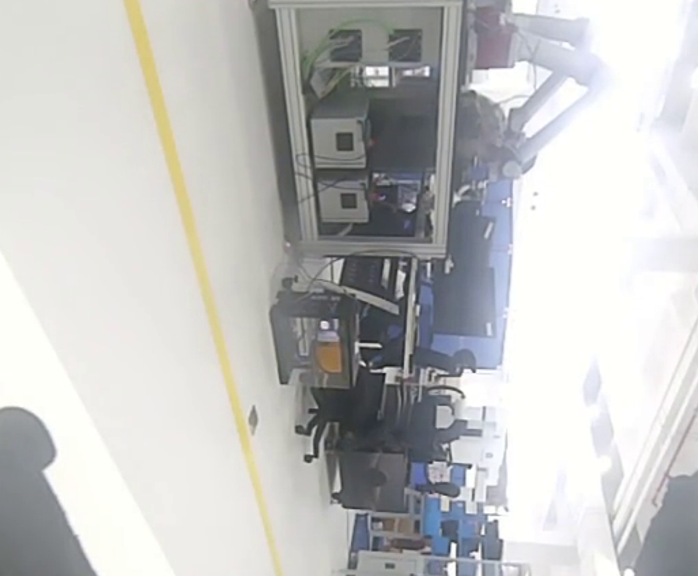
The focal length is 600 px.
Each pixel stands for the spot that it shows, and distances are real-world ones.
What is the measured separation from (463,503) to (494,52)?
3.74 metres

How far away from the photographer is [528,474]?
6.19 meters

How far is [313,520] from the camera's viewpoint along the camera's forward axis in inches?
161.72

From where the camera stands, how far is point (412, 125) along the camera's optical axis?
3.43m

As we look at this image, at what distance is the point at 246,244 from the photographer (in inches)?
115.00

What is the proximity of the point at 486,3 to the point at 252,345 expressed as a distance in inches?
79.93

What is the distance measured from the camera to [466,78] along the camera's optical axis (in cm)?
342.0

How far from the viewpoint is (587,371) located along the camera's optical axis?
20.137 ft

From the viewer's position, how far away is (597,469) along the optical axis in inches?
244.02

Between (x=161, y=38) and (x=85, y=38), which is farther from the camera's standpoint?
(x=161, y=38)

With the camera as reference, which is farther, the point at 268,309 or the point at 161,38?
the point at 268,309

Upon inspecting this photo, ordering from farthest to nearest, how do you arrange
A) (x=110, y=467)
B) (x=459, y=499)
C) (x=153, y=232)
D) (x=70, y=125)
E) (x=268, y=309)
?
(x=459, y=499) > (x=268, y=309) > (x=153, y=232) > (x=70, y=125) > (x=110, y=467)

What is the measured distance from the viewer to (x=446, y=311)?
3.82 metres

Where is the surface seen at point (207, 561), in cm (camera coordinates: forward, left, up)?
(230.6, 58.5, -113.1)

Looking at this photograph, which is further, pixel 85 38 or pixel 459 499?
pixel 459 499

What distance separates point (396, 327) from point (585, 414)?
3.64m

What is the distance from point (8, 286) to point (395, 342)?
330.7 centimetres

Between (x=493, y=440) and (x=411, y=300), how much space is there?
2110 mm

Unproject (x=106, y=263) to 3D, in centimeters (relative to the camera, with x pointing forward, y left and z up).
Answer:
(178.9, 66.6, 3.2)

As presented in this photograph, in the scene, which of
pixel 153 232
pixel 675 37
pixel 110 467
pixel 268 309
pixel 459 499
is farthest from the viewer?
pixel 675 37

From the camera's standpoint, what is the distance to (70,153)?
1.68 m

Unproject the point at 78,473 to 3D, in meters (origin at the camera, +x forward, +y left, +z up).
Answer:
(0.435, 0.200, -0.140)

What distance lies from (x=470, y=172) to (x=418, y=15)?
95.7 centimetres
